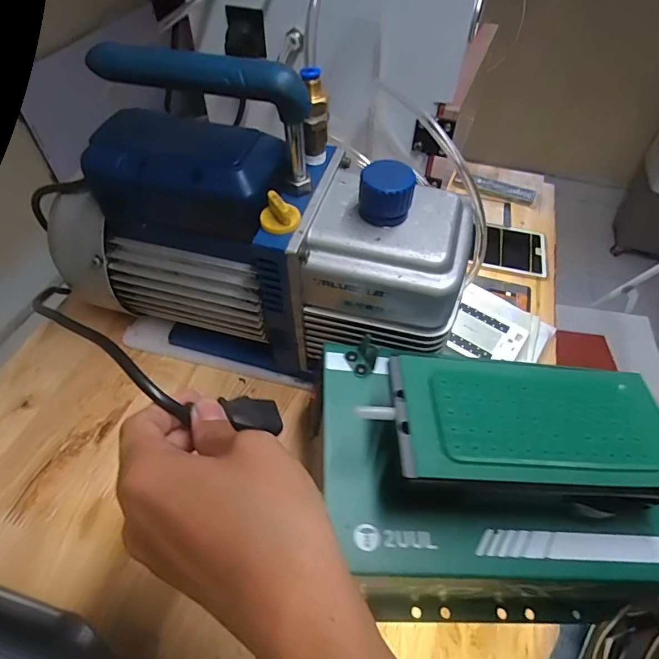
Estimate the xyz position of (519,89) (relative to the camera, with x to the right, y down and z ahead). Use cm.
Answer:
(60.6, -76.6, 141.3)

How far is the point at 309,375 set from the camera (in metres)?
0.400

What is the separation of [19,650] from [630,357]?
1335 millimetres

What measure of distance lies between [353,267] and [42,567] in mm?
291

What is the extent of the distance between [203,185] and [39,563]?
0.279 metres

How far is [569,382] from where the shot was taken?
27.9cm

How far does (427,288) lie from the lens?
0.287m

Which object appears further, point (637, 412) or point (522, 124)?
point (522, 124)

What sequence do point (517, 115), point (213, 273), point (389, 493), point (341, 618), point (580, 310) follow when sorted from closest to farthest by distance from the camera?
point (341, 618) → point (389, 493) → point (213, 273) → point (580, 310) → point (517, 115)

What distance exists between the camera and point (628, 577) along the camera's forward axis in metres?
0.250

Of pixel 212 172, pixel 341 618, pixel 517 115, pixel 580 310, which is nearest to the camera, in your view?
pixel 341 618

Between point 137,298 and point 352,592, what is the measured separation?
0.295 meters

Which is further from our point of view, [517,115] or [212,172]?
[517,115]

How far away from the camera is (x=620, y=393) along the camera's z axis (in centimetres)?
27.6

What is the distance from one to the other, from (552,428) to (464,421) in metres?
0.053

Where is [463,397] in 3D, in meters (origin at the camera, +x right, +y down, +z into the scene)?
(0.078, 0.040, 0.259)

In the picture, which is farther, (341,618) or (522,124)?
(522,124)

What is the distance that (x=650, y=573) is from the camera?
0.253 m

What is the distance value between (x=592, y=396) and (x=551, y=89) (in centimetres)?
154.8

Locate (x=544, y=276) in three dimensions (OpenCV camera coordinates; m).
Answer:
(0.441, -0.109, 0.907)

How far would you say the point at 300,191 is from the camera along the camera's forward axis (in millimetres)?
306

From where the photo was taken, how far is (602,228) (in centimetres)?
203.3

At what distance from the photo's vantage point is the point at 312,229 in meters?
0.293
